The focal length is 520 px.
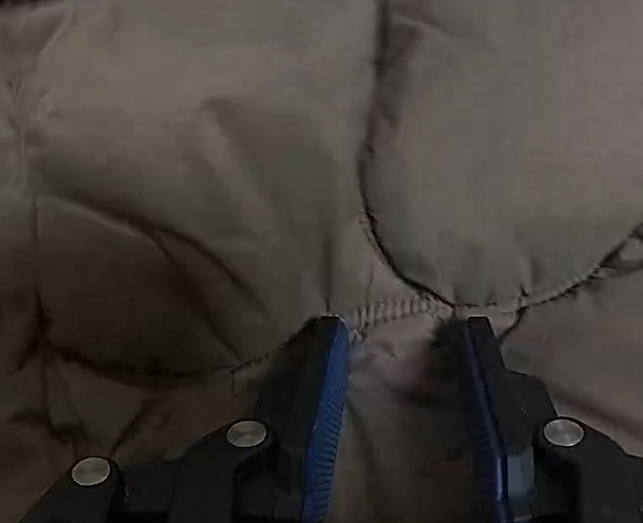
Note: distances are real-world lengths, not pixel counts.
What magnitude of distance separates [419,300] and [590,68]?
0.078 metres

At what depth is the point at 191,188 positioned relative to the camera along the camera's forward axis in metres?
0.120

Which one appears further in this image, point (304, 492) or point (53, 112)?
point (53, 112)

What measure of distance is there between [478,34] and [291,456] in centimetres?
11.5

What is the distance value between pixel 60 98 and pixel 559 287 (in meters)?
0.143

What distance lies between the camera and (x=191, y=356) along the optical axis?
123 mm

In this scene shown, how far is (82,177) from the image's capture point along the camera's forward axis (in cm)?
12.2

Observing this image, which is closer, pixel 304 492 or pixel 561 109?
pixel 304 492

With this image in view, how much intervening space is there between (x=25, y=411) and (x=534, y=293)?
13.6cm

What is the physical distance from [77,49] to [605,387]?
0.547 ft

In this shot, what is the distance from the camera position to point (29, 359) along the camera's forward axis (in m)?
0.125

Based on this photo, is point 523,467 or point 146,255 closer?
point 523,467

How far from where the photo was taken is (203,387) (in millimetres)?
120

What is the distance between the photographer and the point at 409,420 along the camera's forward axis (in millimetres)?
115

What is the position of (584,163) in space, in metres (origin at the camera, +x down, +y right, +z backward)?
(-0.024, 0.065, -0.117)

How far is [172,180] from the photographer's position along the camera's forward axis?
119 millimetres

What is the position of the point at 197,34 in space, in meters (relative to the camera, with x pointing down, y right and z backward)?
(-0.061, -0.036, -0.132)

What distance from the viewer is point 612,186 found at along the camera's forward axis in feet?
0.388

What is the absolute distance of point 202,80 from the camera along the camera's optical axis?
4.90 inches

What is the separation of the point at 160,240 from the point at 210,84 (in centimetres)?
4.0

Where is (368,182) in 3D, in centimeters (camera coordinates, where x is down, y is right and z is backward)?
(-1.9, 1.2, -12.6)
